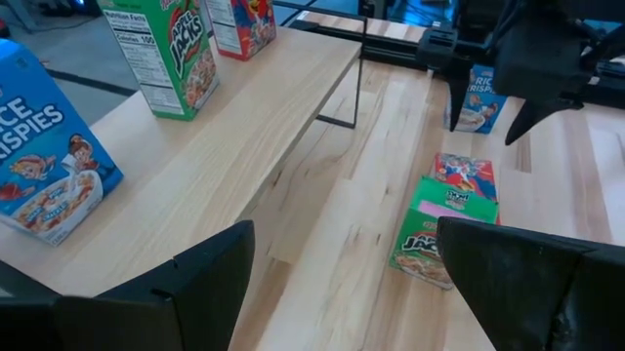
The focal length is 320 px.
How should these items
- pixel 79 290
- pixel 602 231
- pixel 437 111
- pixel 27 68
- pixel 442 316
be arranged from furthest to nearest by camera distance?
pixel 437 111 > pixel 602 231 > pixel 442 316 > pixel 79 290 > pixel 27 68

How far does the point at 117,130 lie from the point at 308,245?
242 millimetres

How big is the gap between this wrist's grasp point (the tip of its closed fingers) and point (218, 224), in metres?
0.154

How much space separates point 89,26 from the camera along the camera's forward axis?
2.595 metres

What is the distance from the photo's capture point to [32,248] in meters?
0.228

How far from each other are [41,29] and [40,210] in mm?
3350

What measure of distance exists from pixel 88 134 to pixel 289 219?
24.8 centimetres

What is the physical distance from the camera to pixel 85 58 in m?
2.249

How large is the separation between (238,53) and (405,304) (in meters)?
0.352

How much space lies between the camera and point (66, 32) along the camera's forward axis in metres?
2.514

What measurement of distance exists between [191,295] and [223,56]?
395 mm

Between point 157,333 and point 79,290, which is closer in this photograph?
point 157,333

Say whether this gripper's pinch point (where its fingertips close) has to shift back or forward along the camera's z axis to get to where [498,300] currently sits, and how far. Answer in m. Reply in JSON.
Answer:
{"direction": "back", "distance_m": 0.033}

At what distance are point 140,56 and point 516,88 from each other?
31.2cm

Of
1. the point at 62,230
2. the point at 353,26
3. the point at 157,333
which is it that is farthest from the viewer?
the point at 353,26

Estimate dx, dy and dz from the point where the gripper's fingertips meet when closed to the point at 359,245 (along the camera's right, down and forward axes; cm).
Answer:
(4.5, 6.3, 28.3)

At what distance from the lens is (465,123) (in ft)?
1.702

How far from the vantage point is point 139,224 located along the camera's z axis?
240 mm

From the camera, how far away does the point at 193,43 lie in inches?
11.73

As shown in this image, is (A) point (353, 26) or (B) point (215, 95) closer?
(B) point (215, 95)

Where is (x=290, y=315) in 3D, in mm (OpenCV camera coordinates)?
(-26, 146, 337)

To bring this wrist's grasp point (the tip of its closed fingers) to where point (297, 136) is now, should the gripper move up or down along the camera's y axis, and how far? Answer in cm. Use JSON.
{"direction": "up", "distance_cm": 6.1}

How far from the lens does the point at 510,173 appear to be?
1.547 feet

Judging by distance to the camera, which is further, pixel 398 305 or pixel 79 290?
pixel 398 305

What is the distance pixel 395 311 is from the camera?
339 mm

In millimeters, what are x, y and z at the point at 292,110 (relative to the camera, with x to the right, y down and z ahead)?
(-24, -71, 327)

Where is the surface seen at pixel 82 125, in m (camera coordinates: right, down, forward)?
(-0.163, -0.038, 0.219)
